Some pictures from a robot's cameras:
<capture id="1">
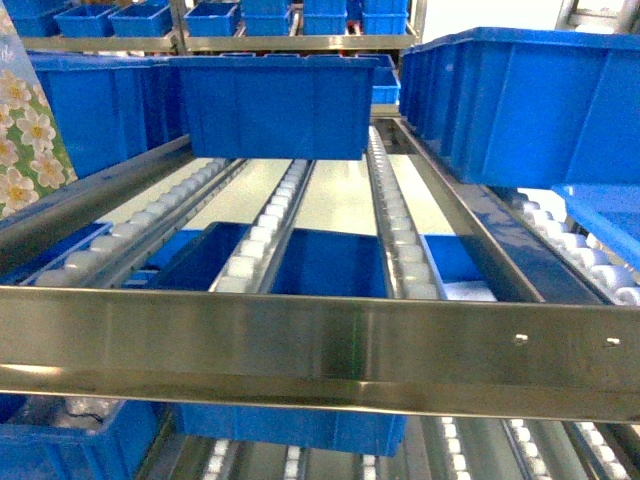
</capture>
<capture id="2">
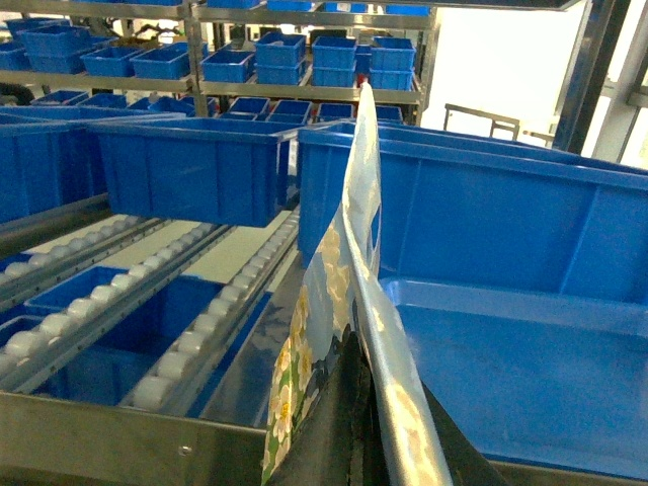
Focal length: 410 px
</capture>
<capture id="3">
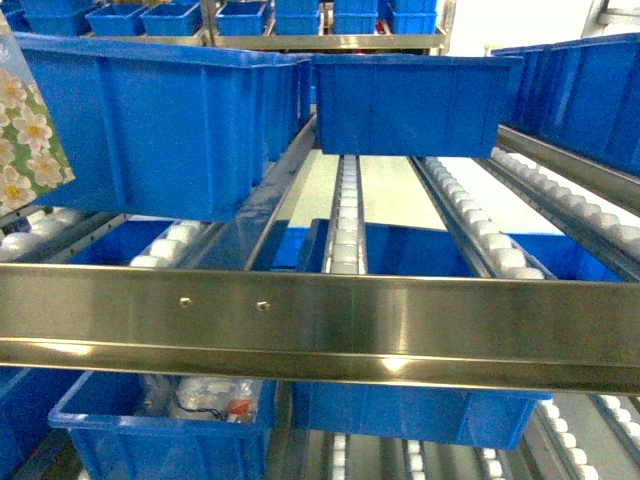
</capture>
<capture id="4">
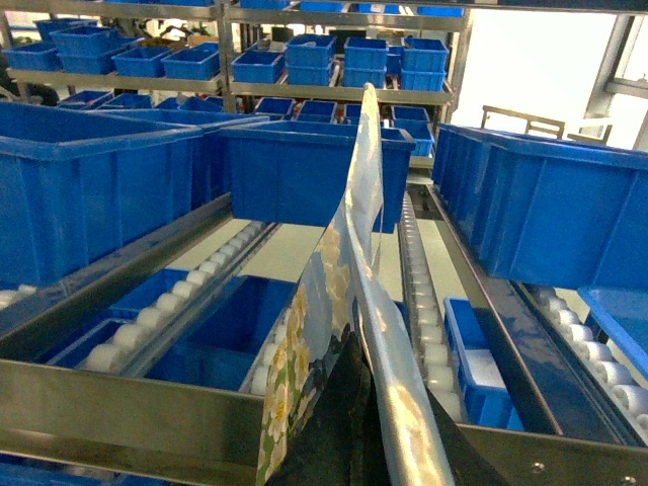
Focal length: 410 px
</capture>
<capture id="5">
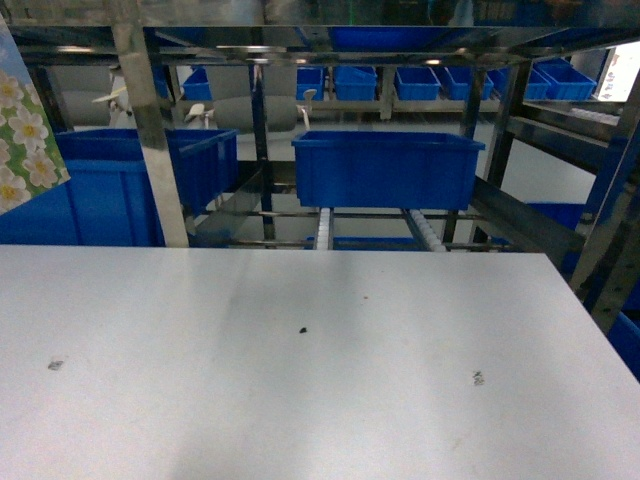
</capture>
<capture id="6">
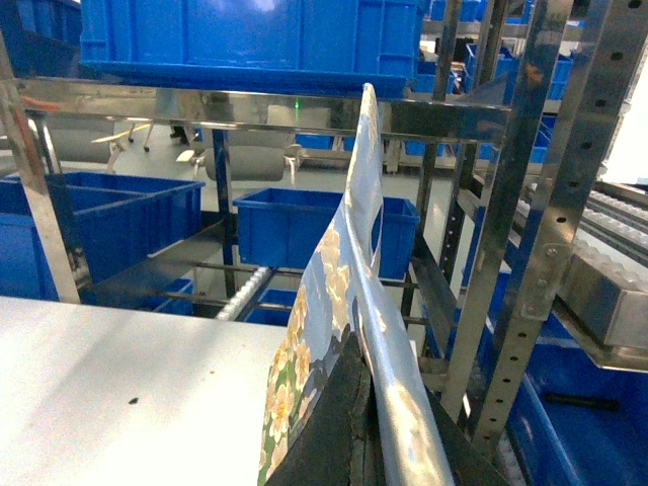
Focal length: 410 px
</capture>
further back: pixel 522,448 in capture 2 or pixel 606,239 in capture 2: pixel 606,239 in capture 2
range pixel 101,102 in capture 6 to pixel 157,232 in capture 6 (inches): 24.8
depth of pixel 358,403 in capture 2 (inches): 3.1
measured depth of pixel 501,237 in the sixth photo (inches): 21.2
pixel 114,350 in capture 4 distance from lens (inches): 14.8
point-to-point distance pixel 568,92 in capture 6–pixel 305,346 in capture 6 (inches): 19.6
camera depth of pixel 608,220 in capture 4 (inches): 18.5
